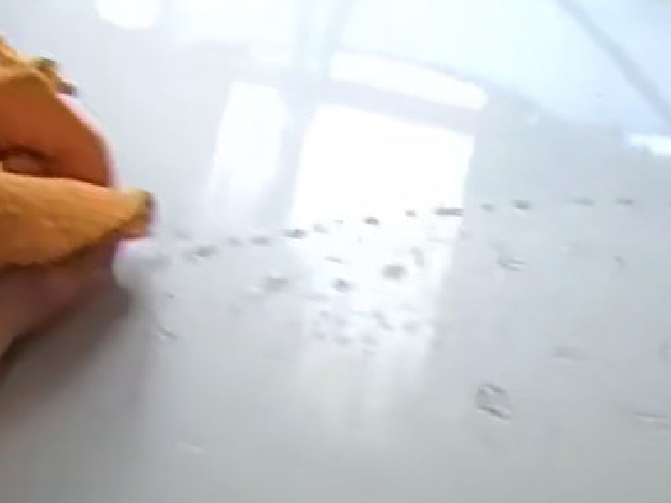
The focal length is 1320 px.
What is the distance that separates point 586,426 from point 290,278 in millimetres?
93

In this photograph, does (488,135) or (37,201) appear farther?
(488,135)

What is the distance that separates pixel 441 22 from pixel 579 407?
1336 mm

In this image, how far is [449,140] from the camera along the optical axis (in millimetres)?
1629

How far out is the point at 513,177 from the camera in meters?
1.61

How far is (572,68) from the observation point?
1.64m

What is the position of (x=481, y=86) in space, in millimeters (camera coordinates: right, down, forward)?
(179, -202, 1620)

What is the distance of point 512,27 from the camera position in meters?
1.66

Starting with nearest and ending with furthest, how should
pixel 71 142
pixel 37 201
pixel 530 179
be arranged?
pixel 37 201, pixel 71 142, pixel 530 179

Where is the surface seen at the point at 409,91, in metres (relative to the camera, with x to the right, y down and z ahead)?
(0.092, -0.198, 1.640)

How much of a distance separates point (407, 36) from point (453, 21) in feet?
0.20

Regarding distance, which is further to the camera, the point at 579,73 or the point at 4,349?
the point at 579,73

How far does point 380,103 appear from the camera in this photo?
1.64 meters

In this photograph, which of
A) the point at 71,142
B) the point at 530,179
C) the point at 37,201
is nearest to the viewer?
the point at 37,201

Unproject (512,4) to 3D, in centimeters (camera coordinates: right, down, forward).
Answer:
(22.0, -30.8, 165.2)

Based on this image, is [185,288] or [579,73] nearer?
[185,288]

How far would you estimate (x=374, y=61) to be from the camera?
1.65m

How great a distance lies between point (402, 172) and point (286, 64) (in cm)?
21.4

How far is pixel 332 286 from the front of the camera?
38.1 centimetres

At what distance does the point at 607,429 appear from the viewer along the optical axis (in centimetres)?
35.9

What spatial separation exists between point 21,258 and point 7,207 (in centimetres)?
1.4

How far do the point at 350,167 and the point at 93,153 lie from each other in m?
1.22

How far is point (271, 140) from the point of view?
1.64 meters
